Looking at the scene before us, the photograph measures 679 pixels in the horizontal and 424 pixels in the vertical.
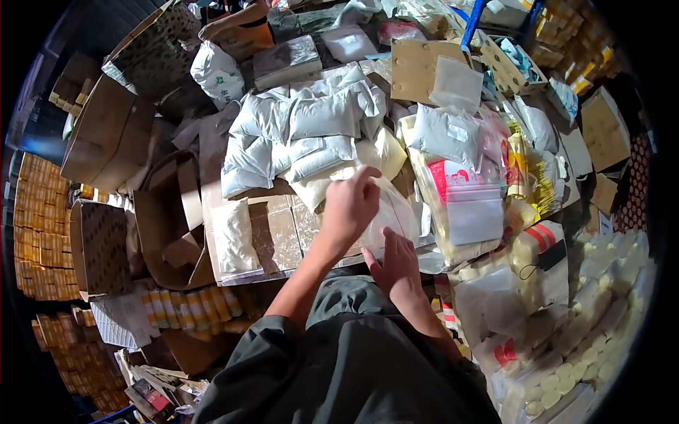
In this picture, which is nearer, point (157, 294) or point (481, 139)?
point (481, 139)

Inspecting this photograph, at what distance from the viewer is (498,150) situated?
57.6 centimetres

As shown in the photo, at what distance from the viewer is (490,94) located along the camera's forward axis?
706 mm

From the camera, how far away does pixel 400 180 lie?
31.72 inches

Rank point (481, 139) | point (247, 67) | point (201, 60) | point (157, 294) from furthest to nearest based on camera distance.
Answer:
point (247, 67) → point (157, 294) → point (201, 60) → point (481, 139)

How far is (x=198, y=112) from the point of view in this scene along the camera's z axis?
50.33 inches

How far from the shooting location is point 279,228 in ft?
2.76

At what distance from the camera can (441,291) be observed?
42.45 inches

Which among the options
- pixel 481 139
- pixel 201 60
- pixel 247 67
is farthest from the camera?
pixel 247 67

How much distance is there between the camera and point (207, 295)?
3.410ft

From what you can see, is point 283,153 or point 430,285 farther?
point 430,285

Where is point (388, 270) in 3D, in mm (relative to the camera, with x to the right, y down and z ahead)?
(96, 102, 343)

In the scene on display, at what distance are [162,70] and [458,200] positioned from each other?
1649mm

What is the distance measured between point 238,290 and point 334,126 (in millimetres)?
1065

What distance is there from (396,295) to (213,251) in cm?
78.8

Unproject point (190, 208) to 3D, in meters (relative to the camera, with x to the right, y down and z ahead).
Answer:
(-0.690, -0.001, 0.917)

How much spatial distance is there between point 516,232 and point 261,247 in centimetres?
105.0

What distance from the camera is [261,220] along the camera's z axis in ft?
2.78

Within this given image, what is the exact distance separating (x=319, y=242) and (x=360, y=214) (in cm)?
7.3

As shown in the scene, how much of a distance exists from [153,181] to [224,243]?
27.63 inches

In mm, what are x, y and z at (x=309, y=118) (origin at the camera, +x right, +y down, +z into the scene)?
(-74, -310, 701)

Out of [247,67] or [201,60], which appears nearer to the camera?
[201,60]

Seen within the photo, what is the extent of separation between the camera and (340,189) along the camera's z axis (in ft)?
0.94
